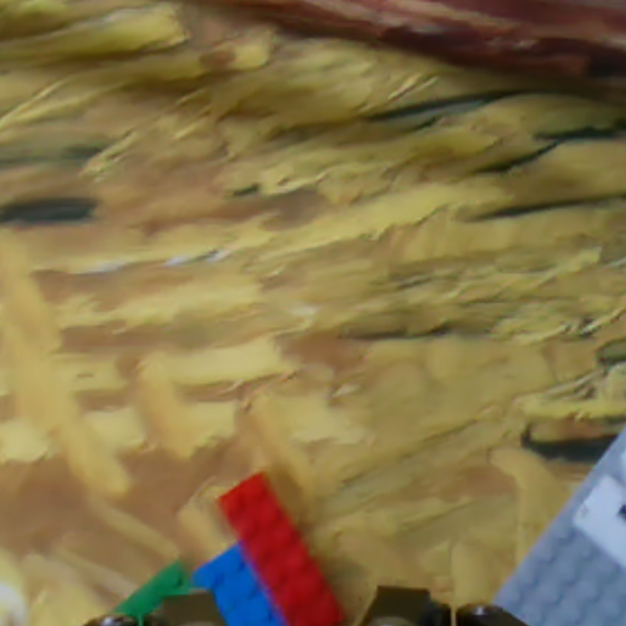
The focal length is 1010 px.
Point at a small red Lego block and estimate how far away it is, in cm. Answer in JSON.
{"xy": [272, 544], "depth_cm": 29.4}
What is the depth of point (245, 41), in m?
0.294
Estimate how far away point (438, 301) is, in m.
0.309
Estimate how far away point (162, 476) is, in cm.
30.6
